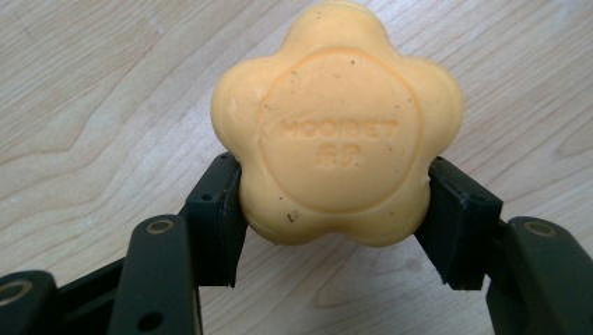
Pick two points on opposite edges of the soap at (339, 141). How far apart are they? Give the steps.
True size ≈ 5.6 cm
Edges: (239, 64), (426, 208)
Apparent size = sqrt((426 - 239)^2 + (208 - 64)^2) = 236 px
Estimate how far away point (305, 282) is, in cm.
12.9
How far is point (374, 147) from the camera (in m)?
0.062
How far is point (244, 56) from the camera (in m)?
0.126
